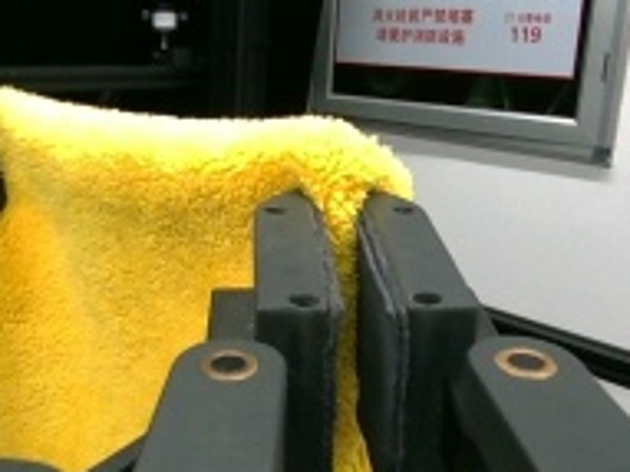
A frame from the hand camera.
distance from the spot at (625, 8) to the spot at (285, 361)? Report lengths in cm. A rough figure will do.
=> Around 122 cm.
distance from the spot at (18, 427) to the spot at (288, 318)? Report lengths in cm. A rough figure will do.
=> Around 16 cm.
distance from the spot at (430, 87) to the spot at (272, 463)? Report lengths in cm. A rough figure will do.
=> Around 137 cm.
